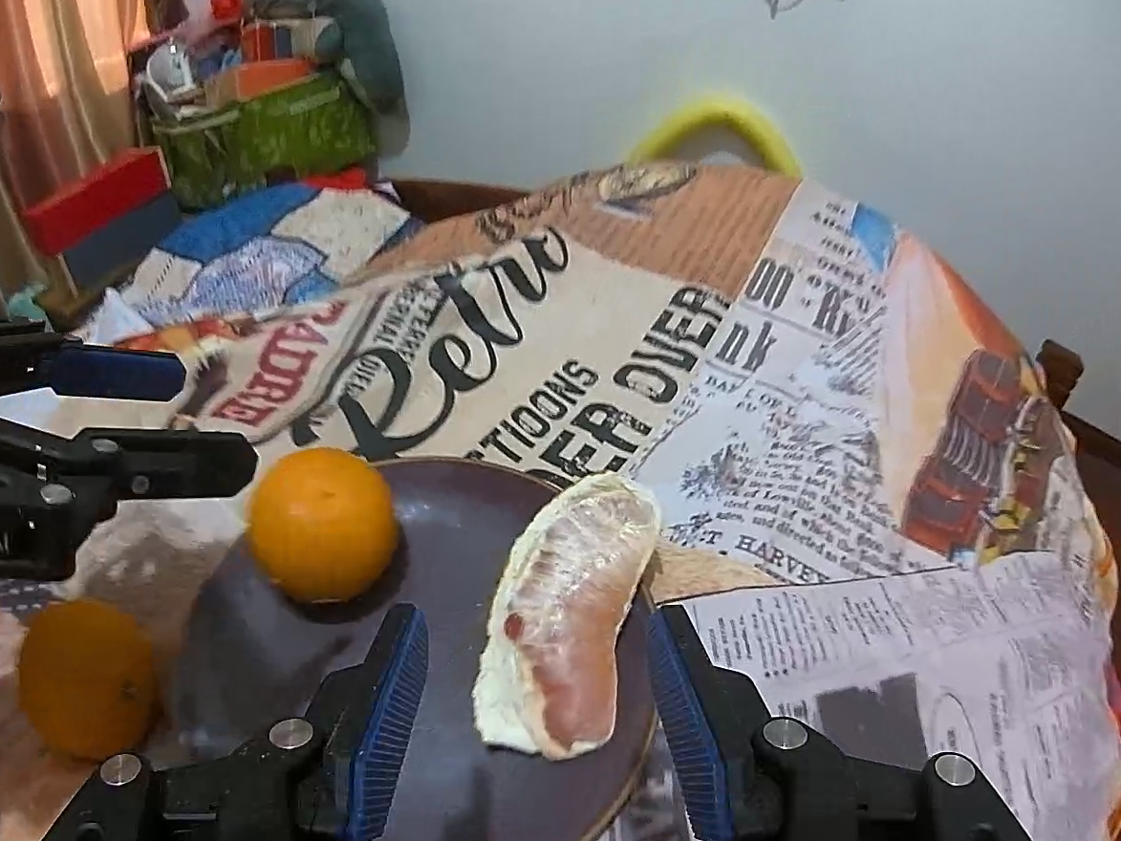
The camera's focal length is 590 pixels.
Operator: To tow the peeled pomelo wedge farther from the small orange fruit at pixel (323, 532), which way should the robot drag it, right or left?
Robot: right
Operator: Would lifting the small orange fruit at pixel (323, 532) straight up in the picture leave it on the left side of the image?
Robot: yes
